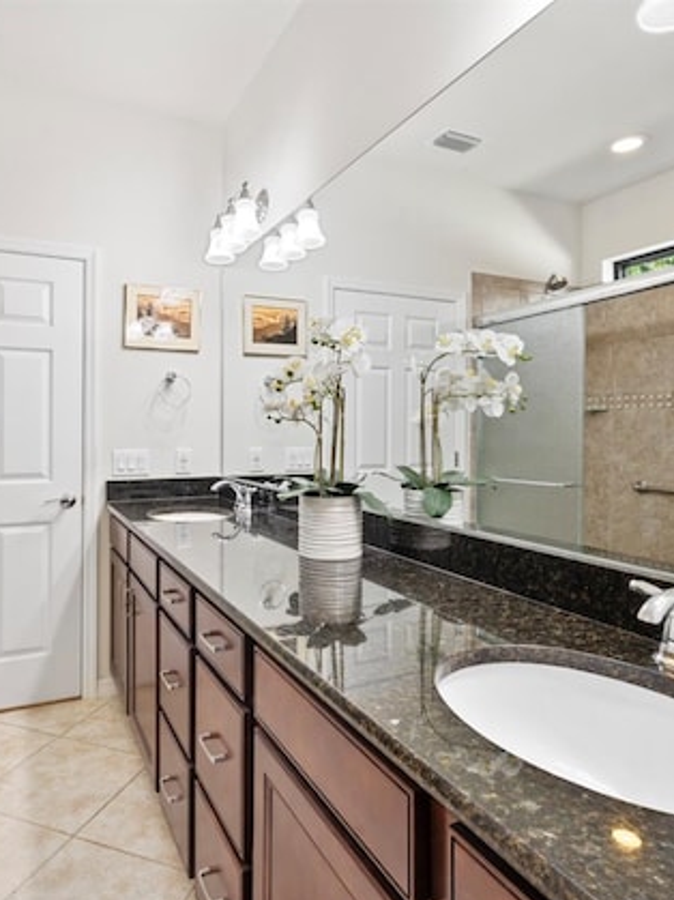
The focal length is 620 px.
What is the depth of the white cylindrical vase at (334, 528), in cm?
160.2
